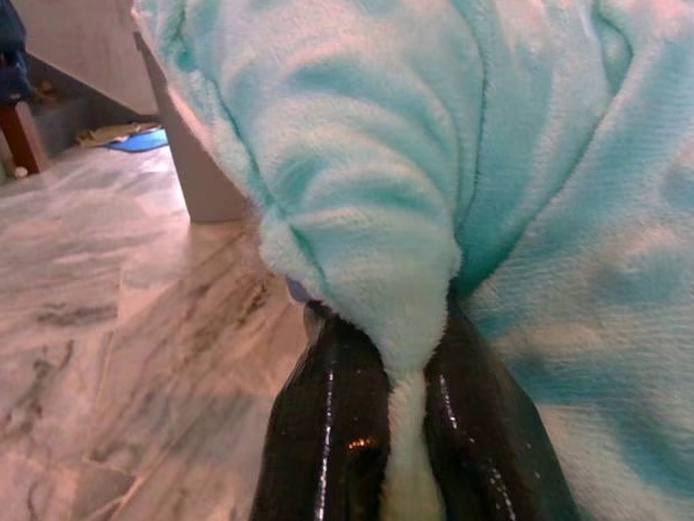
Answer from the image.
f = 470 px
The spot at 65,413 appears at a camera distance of 84 centimetres.
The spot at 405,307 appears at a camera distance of 6 centimetres.
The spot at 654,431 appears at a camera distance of 7 centimetres.
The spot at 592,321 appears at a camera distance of 8 centimetres.
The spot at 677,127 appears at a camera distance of 9 centimetres.
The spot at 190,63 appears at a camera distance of 10 centimetres.
